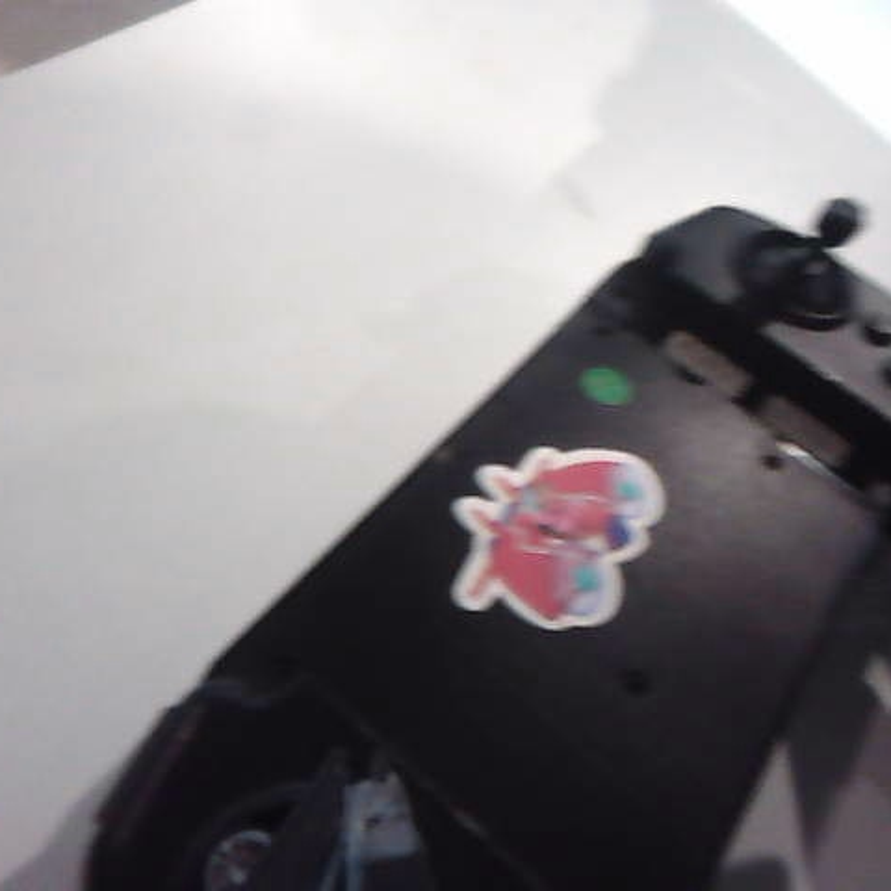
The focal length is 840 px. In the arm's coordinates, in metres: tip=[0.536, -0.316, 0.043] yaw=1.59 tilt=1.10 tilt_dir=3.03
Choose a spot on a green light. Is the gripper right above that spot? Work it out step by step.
Green light: at (602, 381)
Spot straight below the gripper: (282, 864)
Gap right in the image ≈ 0.058 m
Gap up in the image ≈ 0.098 m
Image right, in the arm's axes = (cos(yaw), sin(yaw)) = (cos(1.59), sin(1.59)) = (-0.019, 1.000)
Image up, in the arm's axes = (-sin(yaw), cos(yaw)) = (-1.000, -0.019)
Move = gap right × image right + gap up × image up = 0.058 × (-0.019, 1.000) + 0.098 × (-1.000, -0.019) = (-0.099, 0.056) m
Target = tip + move = (0.536, -0.316) + (-0.099, 0.056) = (0.437, -0.260) m
Distance to move = √((-0.099)² + 0.056²) = 0.114 m
Lined up (within 0.02 m)? 0.114 ≥ 0.02, so no
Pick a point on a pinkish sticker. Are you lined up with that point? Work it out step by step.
Pinkish sticker: at (561, 518)
Spot straight below the gripper: (282, 864)
Gap right in the image ≈ 0.045 m
Gap up in the image ≈ 0.061 m
Image right, in the arm's axes = (cos(yaw), sin(yaw)) = (cos(1.59), sin(1.59)) = (-0.019, 1.000)
Image up, in the arm's axes = (-sin(yaw), cos(yaw)) = (-1.000, -0.019)
Move = gap right × image right + gap up × image up = 0.045 × (-0.019, 1.000) + 0.061 × (-1.000, -0.019) = (-0.062, 0.044) m
Target = tip + move = (0.536, -0.316) + (-0.062, 0.044) = (0.474, -0.272) m
Distance to move = √((-0.062)² + 0.044²) = 0.076 m
Lined up (within 0.02 m)? 0.076 ≥ 0.02, so no
